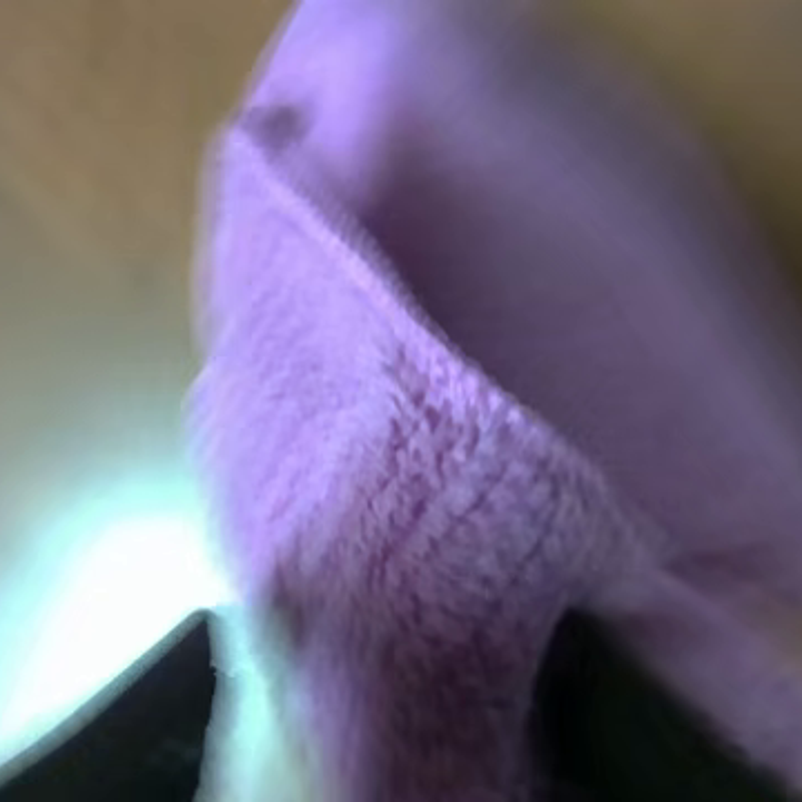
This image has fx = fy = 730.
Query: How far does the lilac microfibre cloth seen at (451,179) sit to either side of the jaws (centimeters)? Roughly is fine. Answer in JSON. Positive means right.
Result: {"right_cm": 2}
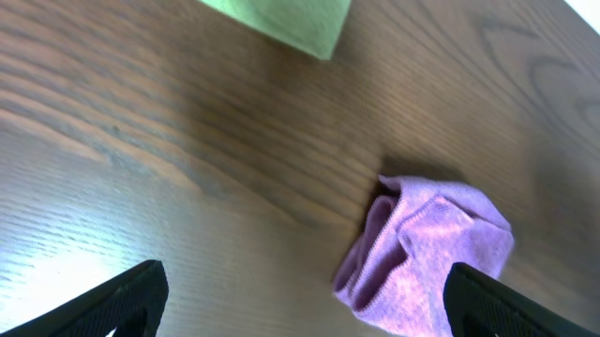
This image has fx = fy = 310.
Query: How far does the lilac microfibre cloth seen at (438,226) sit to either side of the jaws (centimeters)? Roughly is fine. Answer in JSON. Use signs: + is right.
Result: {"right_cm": 11}
